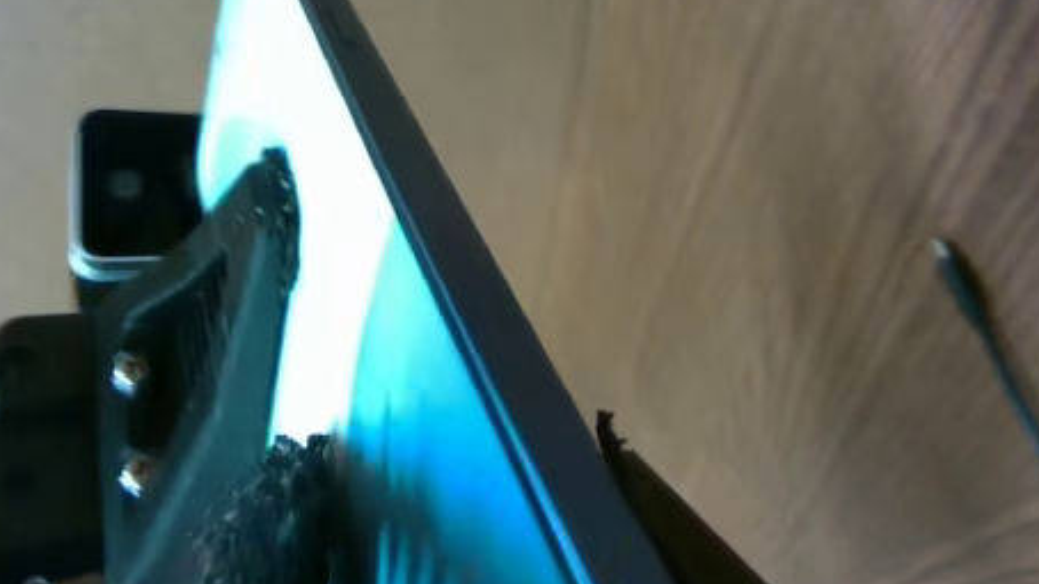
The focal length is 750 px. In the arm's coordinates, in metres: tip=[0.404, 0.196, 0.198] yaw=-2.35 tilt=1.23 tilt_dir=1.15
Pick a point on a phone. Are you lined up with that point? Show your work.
Phone: at (394, 330)
Where the gripper would land if lowered straight down: right of the image
Offset right in the image ≈ -0.008 m
Offset up in the image ≈ 0.024 m
Image right, in the arm's axes = (cos(yaw), sin(yaw)) = (cos(-2.35), sin(-2.35)) = (-0.703, -0.711)
Image up, in the arm's axes = (-sin(yaw), cos(yaw)) = (0.711, -0.703)
Move = offset right × image right + offset up × image up = -0.008 × (-0.703, -0.711) + 0.024 × (0.711, -0.703) = (0.023, -0.011) m
Target = tip + move = (0.404, 0.196) + (0.023, -0.011) = (0.427, 0.185) m
Length of the move = √(0.023² + (-0.011)²) = 0.025 m
Lined up (within 0.02 m)? 0.025 ≥ 0.02, so no
